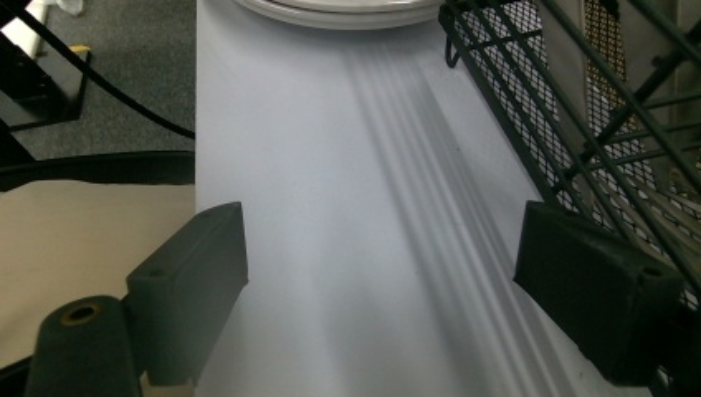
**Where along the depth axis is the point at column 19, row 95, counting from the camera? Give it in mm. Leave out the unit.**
1072

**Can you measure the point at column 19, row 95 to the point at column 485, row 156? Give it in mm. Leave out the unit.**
1422

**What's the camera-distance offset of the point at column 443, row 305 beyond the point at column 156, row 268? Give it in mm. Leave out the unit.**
68

